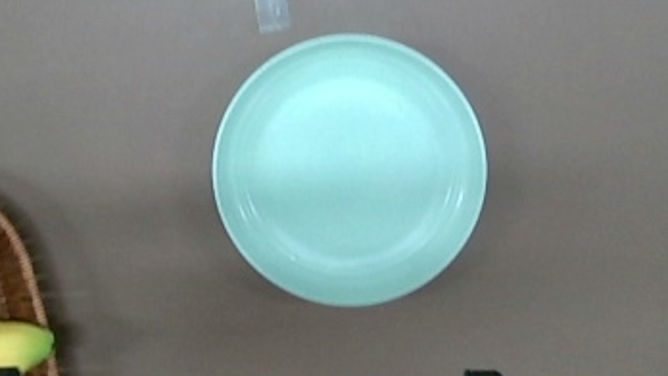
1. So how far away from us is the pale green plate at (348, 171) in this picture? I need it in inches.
about 21.8 inches
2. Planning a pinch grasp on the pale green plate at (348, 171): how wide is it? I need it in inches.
about 7.8 inches
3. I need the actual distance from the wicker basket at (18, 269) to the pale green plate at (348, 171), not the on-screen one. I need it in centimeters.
about 25.5 centimeters
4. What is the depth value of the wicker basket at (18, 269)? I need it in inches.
about 21.6 inches
